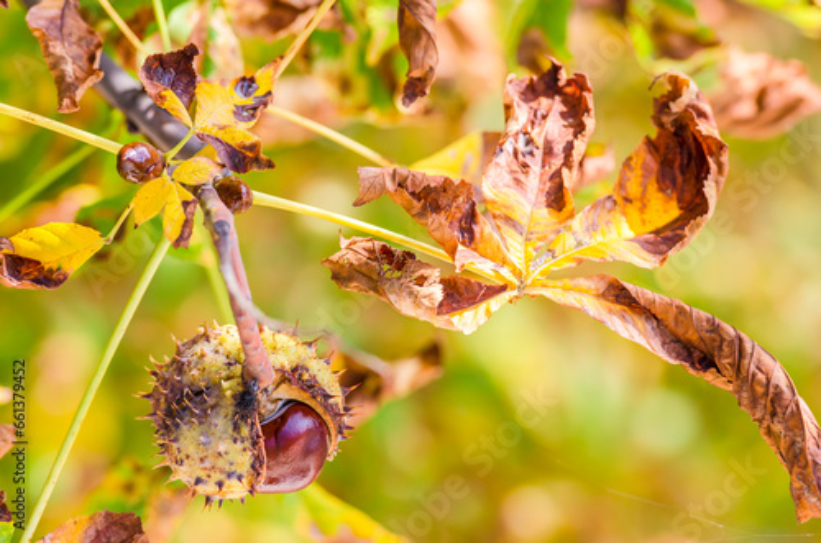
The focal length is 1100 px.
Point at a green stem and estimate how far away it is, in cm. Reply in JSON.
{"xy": [363, 227], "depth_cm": 31.5}
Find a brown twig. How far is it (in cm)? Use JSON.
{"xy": [235, 286], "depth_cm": 23.9}
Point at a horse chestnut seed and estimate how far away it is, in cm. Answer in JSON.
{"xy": [247, 415], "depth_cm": 28.9}
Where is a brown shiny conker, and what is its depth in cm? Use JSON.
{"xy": [294, 448], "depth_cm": 30.4}
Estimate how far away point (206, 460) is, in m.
0.289
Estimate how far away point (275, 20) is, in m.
0.400
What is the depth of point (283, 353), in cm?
30.7
